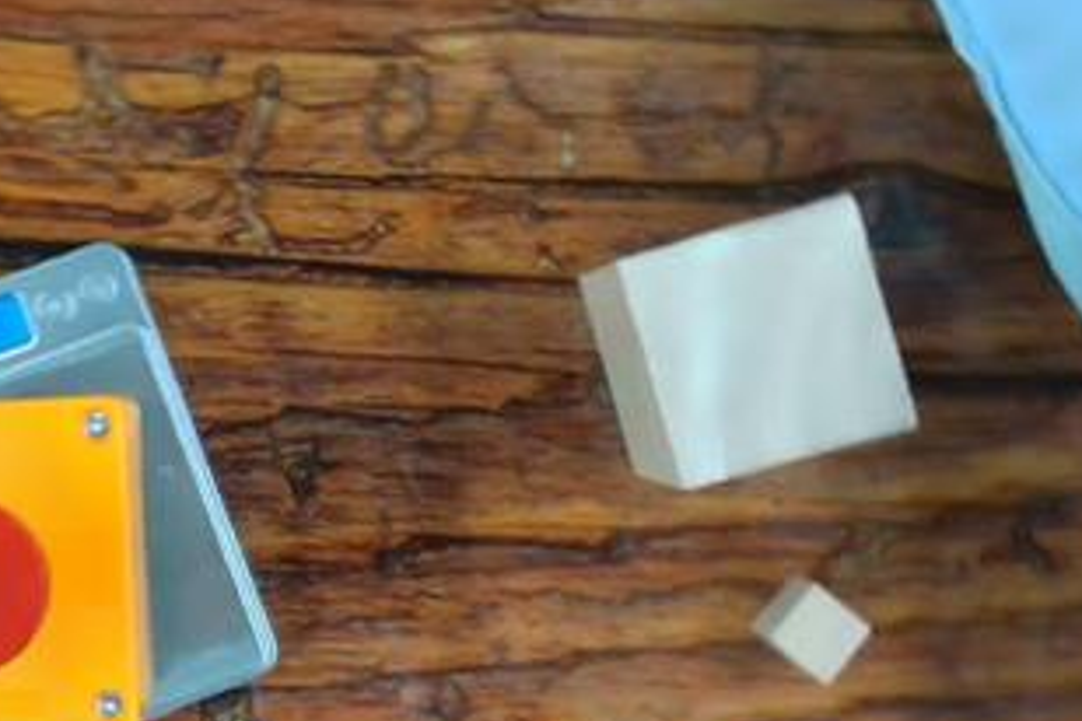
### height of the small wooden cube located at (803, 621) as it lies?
It's 2.1 cm tall.

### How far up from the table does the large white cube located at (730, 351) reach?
Its top is 6.2 cm up.

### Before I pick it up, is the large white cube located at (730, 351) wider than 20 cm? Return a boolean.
false

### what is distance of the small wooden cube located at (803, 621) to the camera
The camera is 42.7 cm from the small wooden cube located at (803, 621).

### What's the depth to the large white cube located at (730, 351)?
Its depth is about 38.3 cm.

